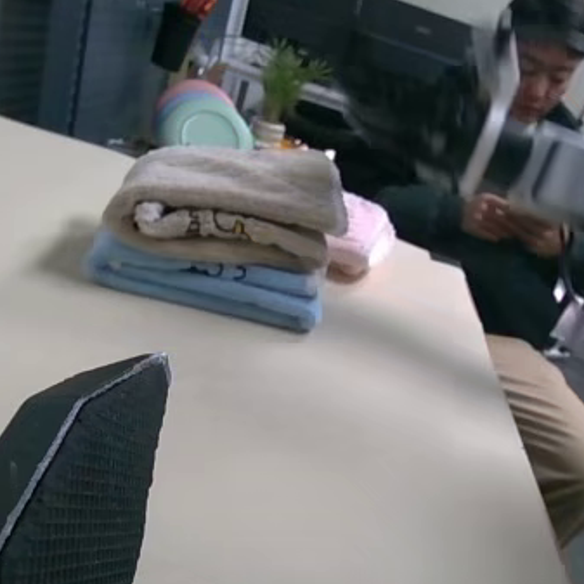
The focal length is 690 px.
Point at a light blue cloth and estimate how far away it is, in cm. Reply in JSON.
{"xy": [257, 293], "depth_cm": 47.4}
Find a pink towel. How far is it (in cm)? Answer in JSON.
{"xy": [364, 246], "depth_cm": 62.1}
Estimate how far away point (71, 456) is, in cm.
7.1
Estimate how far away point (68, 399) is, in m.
0.077
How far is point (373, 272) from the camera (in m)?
0.649
